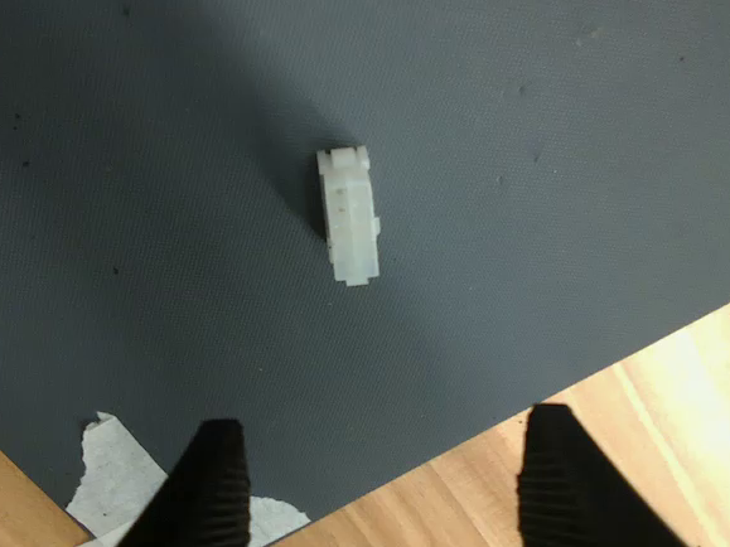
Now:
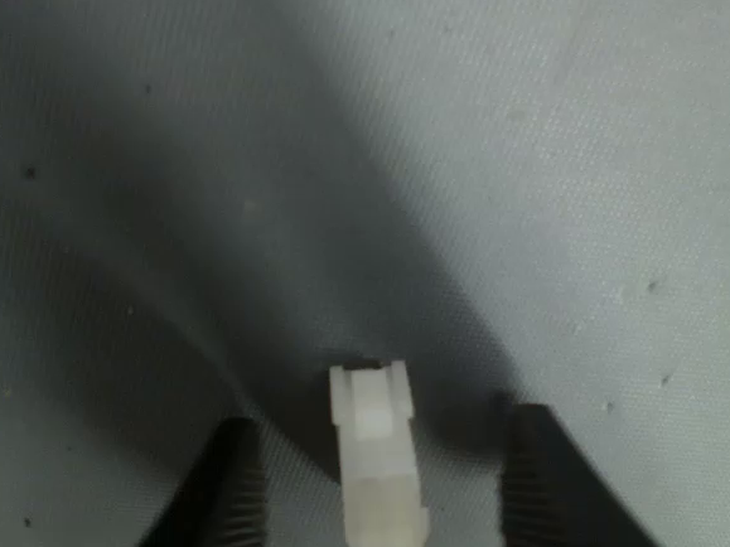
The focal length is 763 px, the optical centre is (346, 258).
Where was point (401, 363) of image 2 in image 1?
[363, 146]
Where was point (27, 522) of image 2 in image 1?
[115, 271]
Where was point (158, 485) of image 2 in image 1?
[202, 242]
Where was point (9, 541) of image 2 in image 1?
[100, 286]
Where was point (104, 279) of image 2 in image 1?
[169, 86]
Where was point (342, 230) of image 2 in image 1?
[322, 50]
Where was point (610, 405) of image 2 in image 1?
[502, 178]
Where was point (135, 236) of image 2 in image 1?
[190, 55]
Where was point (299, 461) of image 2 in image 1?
[297, 223]
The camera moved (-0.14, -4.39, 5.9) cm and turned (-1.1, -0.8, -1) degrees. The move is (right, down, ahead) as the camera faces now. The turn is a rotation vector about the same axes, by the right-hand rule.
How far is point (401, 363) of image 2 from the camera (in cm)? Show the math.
Match in image 1: (363, 146)
Lens distortion: small
Without the rotation = (363, 146) rotated by (1.1, 0.8, 1) degrees = (376, 131)
Parallax in y = 131 - 363 = -232 px
Pixels from centre = 131 - 258 = -127 px
Depth = (focal length * move down - pixels from centre * move ahead) / parallax = (763 * (-4.39) - (-127) * 5.9) / (-232) = (-3349.57 - (-749.3)) / (-232) = -2600.27 / (-232) = 11.2 cm
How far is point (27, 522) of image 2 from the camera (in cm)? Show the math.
Match in image 1: (115, 271)
Lens distortion: small
Without the rotation = (115, 271) rotated by (1.1, 0.8, 1) degrees = (127, 252)
Parallax in y = 252 - 522 = -270 px
Pixels from centre = 252 - 258 = -6 px
Depth = (focal length * move down - pixels from centre * move ahead) / parallax = (763 * (-4.39) - (-6) * 5.9) / (-270) = (-3349.57 - (-35.4)) / (-270) = -3314.17 / (-270) = 12.3 cm
